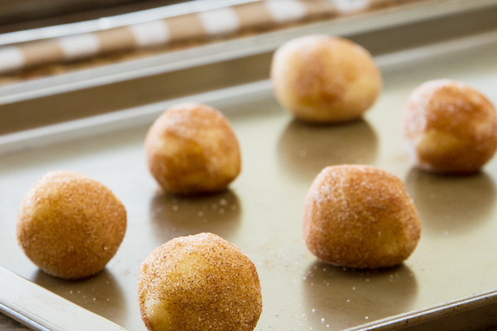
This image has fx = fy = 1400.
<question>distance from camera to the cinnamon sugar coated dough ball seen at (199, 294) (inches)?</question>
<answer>Around 16.6 in</answer>
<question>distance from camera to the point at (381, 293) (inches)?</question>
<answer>Around 18.8 in</answer>
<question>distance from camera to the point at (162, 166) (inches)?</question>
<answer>Around 21.9 in</answer>
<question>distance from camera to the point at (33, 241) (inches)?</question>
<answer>Around 19.0 in</answer>
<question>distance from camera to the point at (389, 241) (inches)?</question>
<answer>Around 19.2 in</answer>
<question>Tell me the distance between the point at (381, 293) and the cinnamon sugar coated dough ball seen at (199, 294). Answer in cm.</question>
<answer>Around 8.0 cm</answer>
